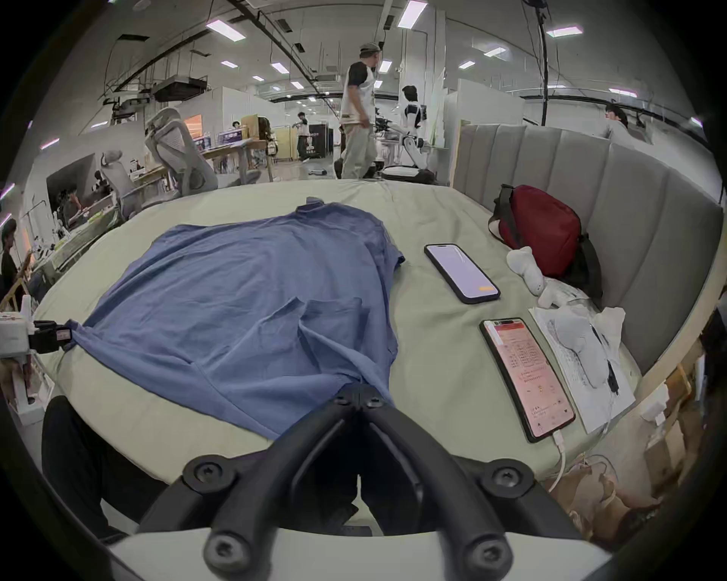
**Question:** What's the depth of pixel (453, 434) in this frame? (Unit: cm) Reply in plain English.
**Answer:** The distance between the lens and pixel (453, 434) is 15.4 centimeters.

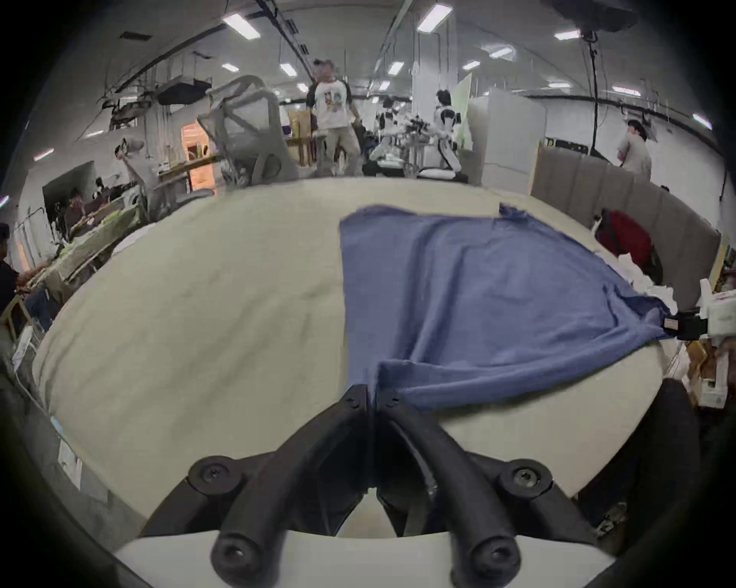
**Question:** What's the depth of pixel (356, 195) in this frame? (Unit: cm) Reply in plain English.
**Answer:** The distance between the lens and pixel (356, 195) is 64.0 centimeters.

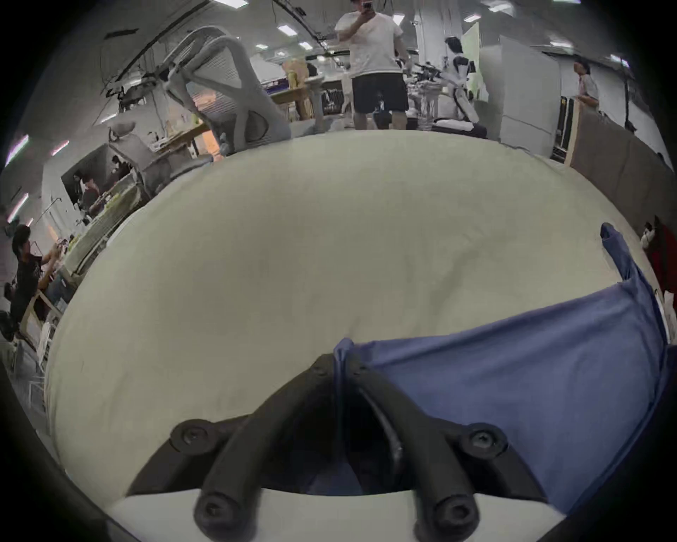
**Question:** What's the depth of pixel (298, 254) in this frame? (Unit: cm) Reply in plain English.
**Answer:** The distance between the lens and pixel (298, 254) is 18.9 centimeters.

